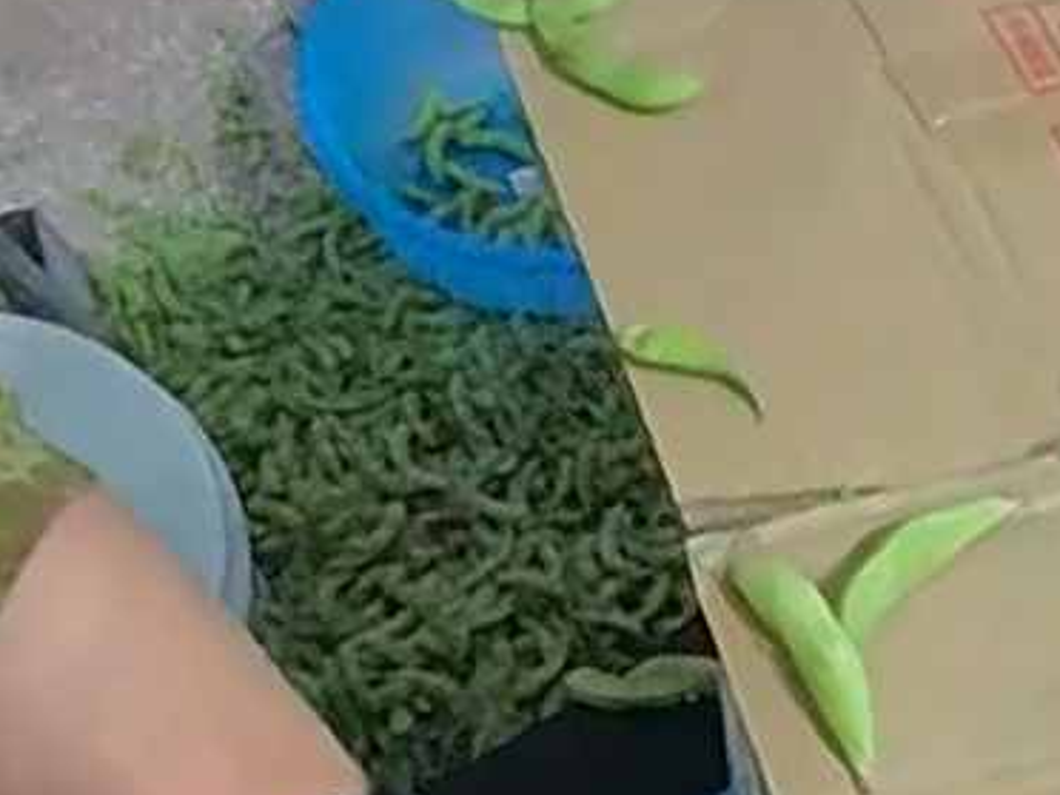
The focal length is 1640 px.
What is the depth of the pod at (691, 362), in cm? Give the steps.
Opposite edges: (615, 340), (760, 401)
Physical span ≈ 4.3 cm
Span in the image = √((760 − 615)² + (401 − 340)²) = 157 px
Depth = focal length × physical span ÷ span in the image = 1640 × 4.3 ÷ 157 = 44.9 cm
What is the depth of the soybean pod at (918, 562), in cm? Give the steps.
Opposite edges: (846, 635), (1006, 497)
Physical span ≈ 5.4 cm
Span in the image = √((1006 − 846)² + (635 − 497)²) = 211 px
Depth = focal length × physical span ÷ span in the image = 1640 × 5.4 ÷ 211 = 42.0 cm
